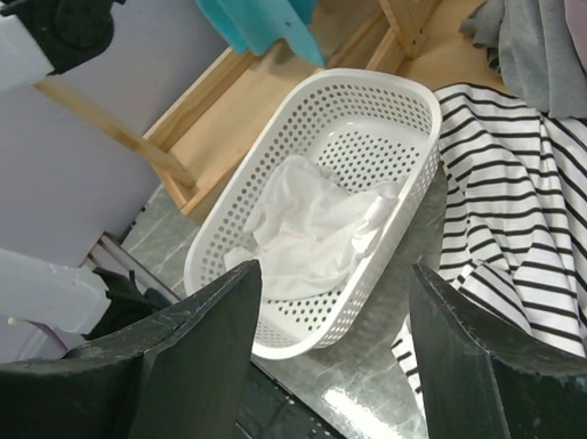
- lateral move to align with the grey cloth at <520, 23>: 0.155 m to the right
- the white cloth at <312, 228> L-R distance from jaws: 0.040 m to the left
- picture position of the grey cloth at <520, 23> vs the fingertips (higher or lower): higher
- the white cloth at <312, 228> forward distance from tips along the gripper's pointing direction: 0.262 m
